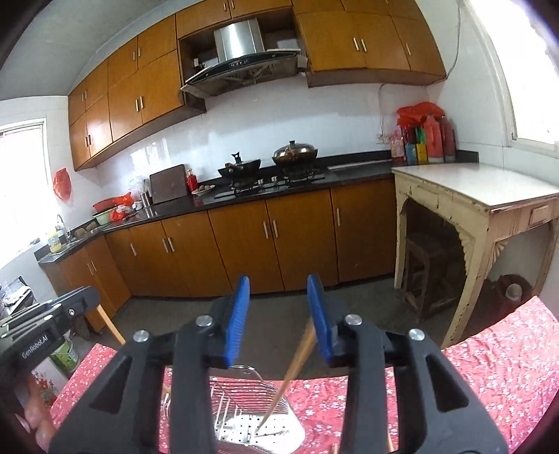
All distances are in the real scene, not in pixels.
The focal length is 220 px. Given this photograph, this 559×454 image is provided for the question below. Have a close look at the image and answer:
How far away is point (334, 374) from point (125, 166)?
2.45 metres

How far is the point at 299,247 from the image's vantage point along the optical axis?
1.28 m

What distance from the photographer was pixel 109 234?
4.577 ft

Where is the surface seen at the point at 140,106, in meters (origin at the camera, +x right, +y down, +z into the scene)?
(-1.051, -0.926, 1.197)

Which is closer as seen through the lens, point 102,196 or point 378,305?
point 378,305

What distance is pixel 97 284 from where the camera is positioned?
48.99 inches

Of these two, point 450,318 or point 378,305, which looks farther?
point 378,305

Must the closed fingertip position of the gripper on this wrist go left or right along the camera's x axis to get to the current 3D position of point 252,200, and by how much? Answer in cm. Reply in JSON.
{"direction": "left", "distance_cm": 15.0}

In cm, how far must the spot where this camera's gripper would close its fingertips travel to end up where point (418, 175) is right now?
89.8

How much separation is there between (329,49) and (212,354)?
154.2cm

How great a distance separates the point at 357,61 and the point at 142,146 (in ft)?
6.43

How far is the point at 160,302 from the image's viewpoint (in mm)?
1564

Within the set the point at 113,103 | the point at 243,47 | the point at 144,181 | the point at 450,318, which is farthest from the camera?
the point at 144,181

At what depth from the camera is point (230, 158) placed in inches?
65.32

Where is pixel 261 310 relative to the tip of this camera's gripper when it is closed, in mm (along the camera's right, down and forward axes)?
(-115, 506, 1207)

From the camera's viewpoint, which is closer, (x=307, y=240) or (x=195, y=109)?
(x=307, y=240)

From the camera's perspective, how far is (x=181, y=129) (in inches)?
62.94

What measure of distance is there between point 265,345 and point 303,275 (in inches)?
20.40

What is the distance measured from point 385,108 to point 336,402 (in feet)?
6.13

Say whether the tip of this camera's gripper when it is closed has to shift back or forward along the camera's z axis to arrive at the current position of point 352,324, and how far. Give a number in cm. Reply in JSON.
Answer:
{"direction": "back", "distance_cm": 5.6}

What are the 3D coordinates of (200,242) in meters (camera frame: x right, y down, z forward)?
(-0.506, 0.097, 1.329)

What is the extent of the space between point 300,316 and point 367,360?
126.5 centimetres

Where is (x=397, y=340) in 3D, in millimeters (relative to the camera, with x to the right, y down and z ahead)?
(48, 46, 69)

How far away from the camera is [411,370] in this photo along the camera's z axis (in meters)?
0.05

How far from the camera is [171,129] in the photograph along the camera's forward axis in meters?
1.60

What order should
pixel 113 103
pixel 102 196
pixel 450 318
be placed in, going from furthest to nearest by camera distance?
pixel 102 196 > pixel 113 103 > pixel 450 318

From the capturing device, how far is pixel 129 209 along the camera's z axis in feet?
5.71
